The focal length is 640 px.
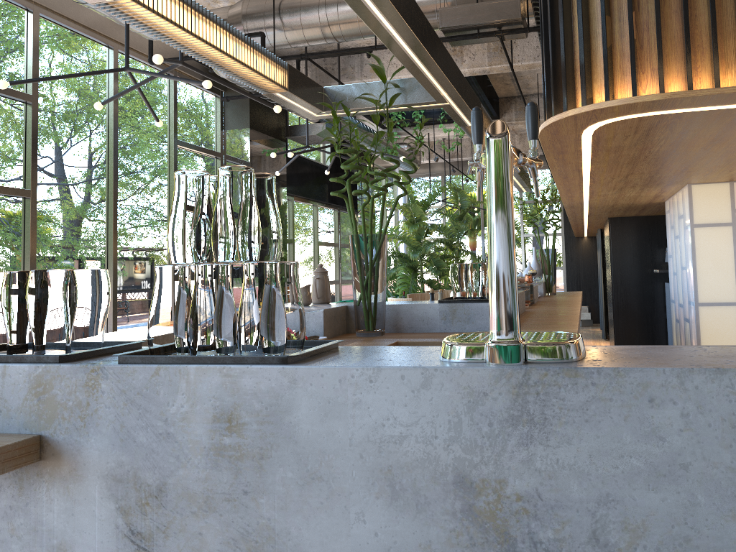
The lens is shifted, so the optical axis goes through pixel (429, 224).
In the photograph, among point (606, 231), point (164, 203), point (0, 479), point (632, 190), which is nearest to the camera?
point (0, 479)

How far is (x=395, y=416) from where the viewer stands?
120 cm

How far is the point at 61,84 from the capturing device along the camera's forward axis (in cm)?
583

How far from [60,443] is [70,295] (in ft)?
1.07

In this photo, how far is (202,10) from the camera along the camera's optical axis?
2546 mm

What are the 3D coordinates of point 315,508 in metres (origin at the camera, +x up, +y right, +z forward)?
(-0.55, -0.22, 1.23)

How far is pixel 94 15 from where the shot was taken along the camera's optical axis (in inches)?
242

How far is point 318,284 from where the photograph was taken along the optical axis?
3693 millimetres

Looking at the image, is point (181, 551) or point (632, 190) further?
point (632, 190)

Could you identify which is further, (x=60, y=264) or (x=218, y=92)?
(x=218, y=92)

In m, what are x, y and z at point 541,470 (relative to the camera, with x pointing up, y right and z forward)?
(-0.44, 0.20, 1.13)

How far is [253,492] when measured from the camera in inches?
49.7

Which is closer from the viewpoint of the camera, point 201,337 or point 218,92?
point 201,337

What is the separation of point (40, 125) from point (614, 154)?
15.9ft

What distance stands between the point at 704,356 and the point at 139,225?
6.61 meters

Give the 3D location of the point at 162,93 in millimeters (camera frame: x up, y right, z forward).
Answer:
(1497, -3023, 7245)

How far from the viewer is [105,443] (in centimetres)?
135

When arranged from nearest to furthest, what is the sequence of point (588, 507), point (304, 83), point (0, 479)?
point (588, 507), point (0, 479), point (304, 83)

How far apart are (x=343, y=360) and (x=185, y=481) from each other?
0.40 m

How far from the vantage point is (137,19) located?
2.29m

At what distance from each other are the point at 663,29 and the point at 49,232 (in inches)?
209

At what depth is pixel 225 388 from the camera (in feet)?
4.23

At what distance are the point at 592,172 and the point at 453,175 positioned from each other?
11.6m
